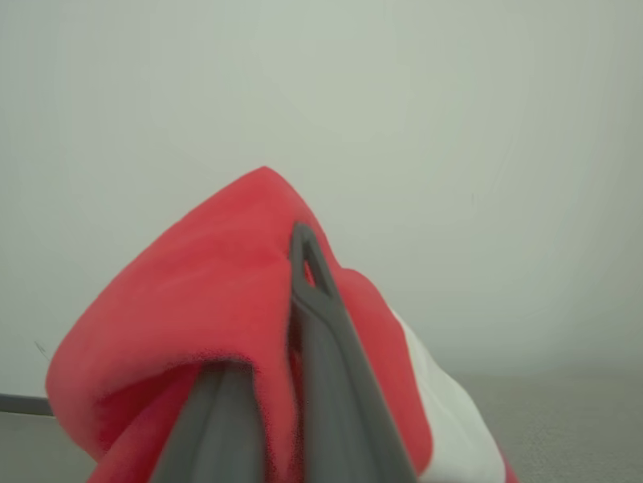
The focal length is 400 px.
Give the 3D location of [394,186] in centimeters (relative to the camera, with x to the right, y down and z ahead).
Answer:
(13.8, -10.7, 80.0)

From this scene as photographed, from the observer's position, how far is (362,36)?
69.2cm

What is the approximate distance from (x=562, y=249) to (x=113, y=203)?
92.2cm

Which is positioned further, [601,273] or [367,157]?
[601,273]

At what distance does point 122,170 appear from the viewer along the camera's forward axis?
716mm

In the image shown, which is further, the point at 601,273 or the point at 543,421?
the point at 601,273

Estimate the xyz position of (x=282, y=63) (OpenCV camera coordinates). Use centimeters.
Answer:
(-7.0, -31.5, 69.0)

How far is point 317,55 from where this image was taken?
693 mm

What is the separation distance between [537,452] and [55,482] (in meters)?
0.828

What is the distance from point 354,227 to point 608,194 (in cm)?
50.8

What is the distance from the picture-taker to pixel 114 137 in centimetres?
69.2

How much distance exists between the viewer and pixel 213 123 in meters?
0.710

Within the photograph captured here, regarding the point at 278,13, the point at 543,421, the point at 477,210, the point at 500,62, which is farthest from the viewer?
the point at 477,210

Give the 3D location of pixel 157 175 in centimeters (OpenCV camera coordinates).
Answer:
(-31.6, -12.7, 72.9)

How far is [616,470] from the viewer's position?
0.503 meters

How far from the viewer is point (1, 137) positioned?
2.166 feet

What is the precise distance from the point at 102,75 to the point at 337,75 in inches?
16.62

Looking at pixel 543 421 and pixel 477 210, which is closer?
pixel 543 421

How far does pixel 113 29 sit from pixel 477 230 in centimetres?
78.6

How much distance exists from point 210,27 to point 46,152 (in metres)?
0.388

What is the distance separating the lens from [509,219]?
85.7 cm

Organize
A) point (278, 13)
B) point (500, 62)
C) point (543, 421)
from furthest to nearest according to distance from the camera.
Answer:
point (500, 62) > point (278, 13) > point (543, 421)

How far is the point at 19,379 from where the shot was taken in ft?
2.742
